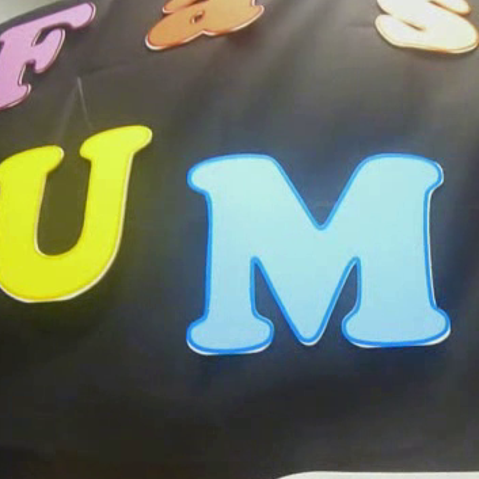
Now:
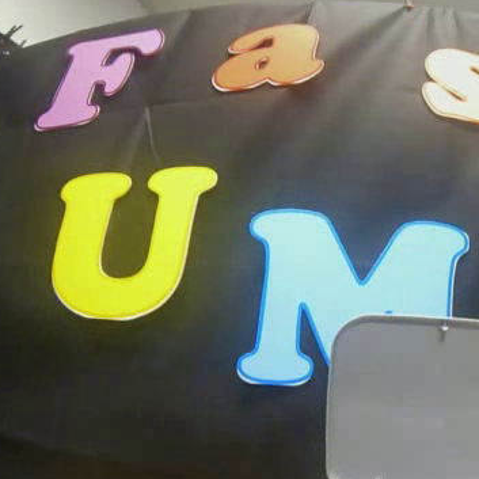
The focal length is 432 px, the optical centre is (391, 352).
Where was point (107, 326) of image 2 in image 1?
[49, 308]
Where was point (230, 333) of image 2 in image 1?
[177, 300]
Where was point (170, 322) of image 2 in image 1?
[113, 296]
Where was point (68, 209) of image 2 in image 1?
[2, 191]
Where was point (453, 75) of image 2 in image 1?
[410, 7]
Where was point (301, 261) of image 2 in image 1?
[249, 209]
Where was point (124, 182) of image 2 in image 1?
[56, 154]
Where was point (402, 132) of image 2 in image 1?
[356, 67]
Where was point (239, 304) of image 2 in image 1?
[184, 266]
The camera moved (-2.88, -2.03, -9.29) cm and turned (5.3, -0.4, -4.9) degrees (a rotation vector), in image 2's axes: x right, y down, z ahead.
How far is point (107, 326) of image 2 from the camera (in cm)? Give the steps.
Same point in image 1: (49, 308)
Lens distortion: too large to triangulate
Depth ≈ 57.0 cm
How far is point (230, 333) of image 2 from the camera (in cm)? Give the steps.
Same point in image 1: (177, 300)
Lens distortion: too large to triangulate
Depth ≈ 61.1 cm
